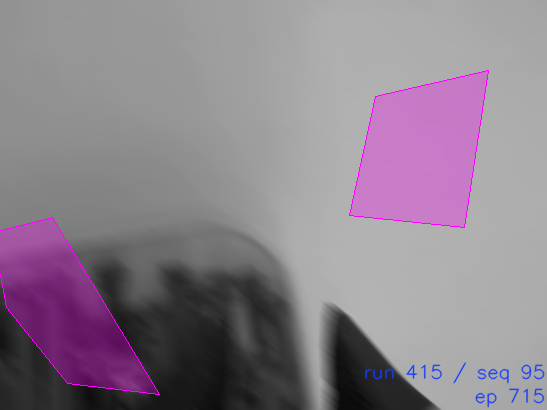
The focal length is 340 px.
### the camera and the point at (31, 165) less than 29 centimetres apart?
yes

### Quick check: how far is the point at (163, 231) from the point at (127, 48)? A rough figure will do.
8 centimetres

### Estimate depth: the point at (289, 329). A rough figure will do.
13 centimetres

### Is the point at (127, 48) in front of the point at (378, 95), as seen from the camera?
yes

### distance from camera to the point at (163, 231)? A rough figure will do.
12 centimetres

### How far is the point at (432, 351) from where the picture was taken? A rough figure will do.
15 centimetres

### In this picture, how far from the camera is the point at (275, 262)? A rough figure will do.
13 centimetres

